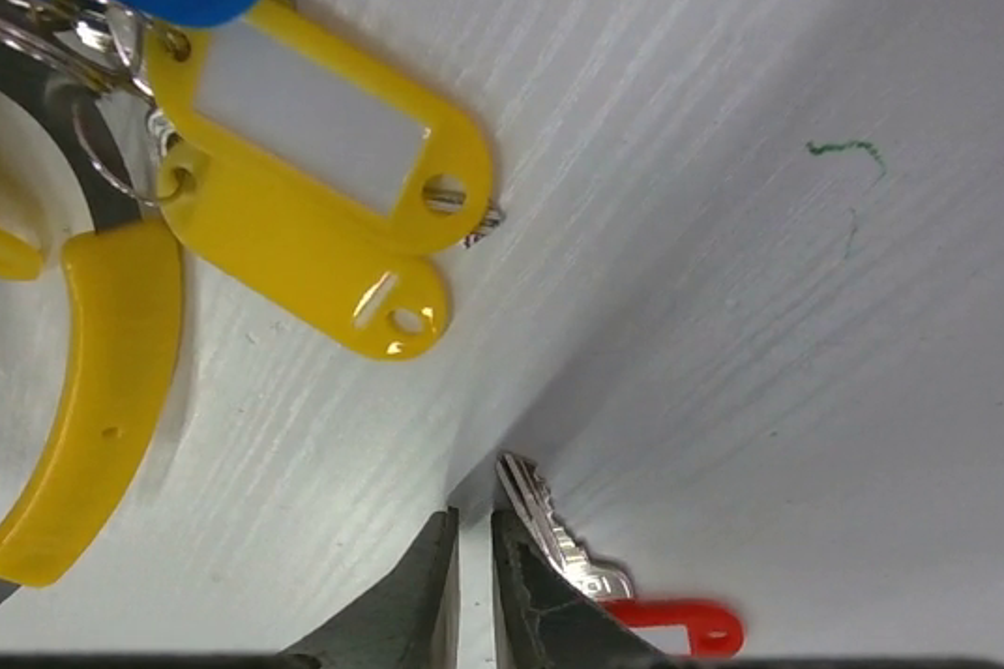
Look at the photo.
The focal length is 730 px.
[request] Is the yellow tag seen at (270, 94) small enough across to fit a 0.94 cm opening? Yes or no?
[reply] No
[request] how long is the thing, the yellow tag seen at (270, 94)
Use a full sentence.
[reply] The span of the yellow tag seen at (270, 94) along its longest direction is 4.4 cm.
[request] I want to know how far the yellow tag seen at (270, 94) is from the camera. Use a full sentence.
[reply] The camera's distance to the yellow tag seen at (270, 94) comes out to 9.9 cm.
